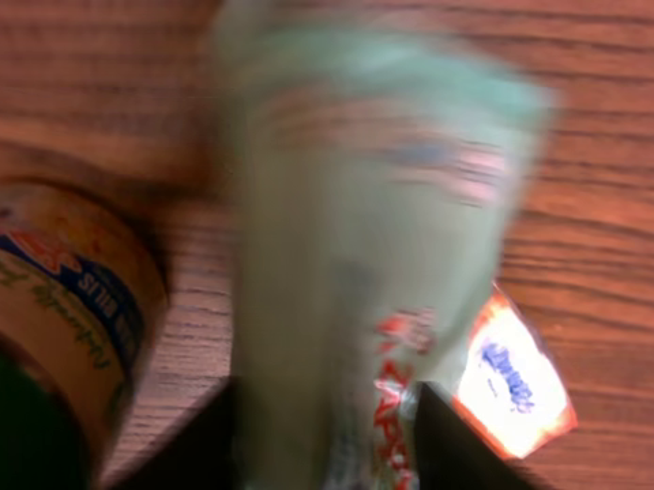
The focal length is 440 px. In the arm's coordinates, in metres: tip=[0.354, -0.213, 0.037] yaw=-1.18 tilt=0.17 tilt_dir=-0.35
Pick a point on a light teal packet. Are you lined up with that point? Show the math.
Light teal packet: pixel (382, 124)
Where the gripper would land: (318, 346)
Error right in the picture ~ 0.017 m
Error up in the picture ~ 0.056 m
Picture right, in the arm's axes = (cos(yaw), sin(yaw)) = (cos(-1.18), sin(-1.18)) = (0.381, -0.925)
Picture up, in the arm's axes = (-sin(yaw), cos(yaw)) = (0.925, 0.381)
Move = error right * picture right + error up * picture up = 0.017 * (0.381, -0.925) + 0.056 * (0.925, 0.381) = (0.058, 0.006) m
New position = tip + move = (0.354, -0.213) + (0.058, 0.006) = (0.412, -0.207) m
Distance to move = sqrt(0.058**2 + 0.006**2) = 0.058 m
Lined up (within 0.02 m)? 0.058 >= 0.02, so no
